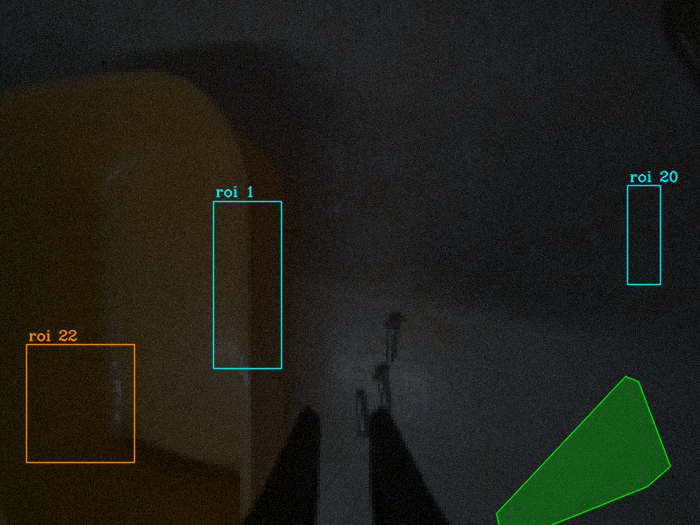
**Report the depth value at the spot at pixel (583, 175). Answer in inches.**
6.0

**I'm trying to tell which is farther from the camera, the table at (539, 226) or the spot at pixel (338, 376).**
spot at pixel (338, 376)

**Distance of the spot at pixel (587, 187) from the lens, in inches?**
6.0

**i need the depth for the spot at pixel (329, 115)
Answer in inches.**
6.6

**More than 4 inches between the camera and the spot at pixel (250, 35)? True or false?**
True

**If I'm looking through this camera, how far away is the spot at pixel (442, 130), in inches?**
6.3

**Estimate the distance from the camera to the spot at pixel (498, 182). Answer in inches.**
6.2

